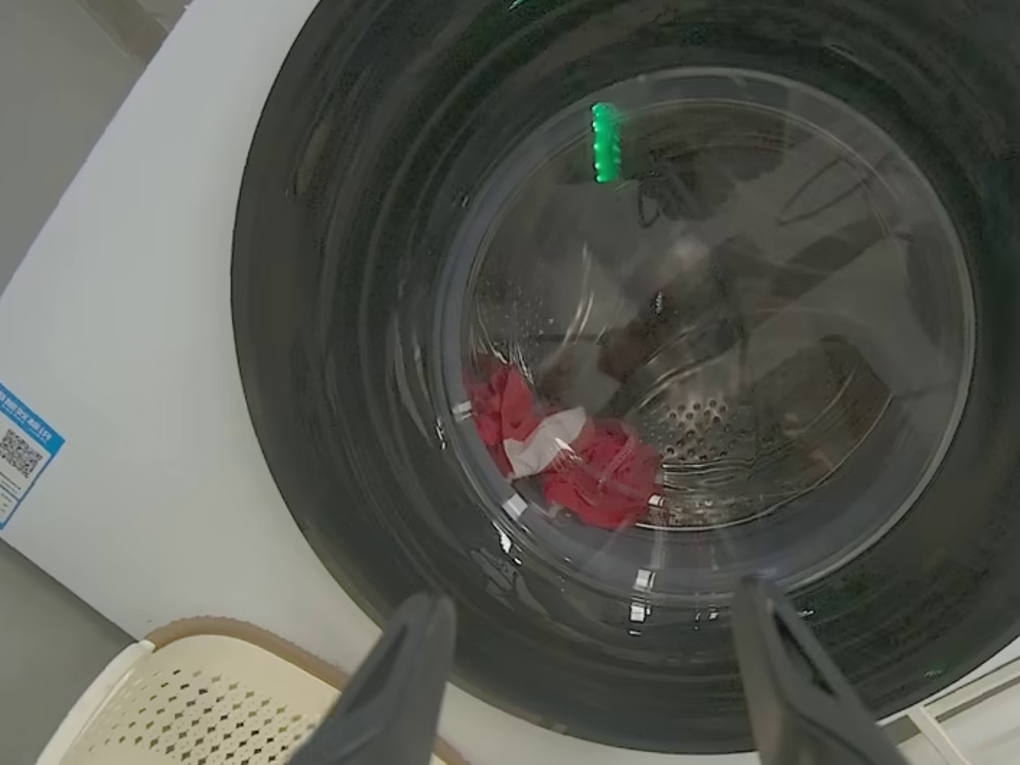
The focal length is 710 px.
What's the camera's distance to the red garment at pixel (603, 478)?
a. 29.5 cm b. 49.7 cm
b.
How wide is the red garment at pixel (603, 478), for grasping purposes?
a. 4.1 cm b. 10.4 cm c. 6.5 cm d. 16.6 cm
c.
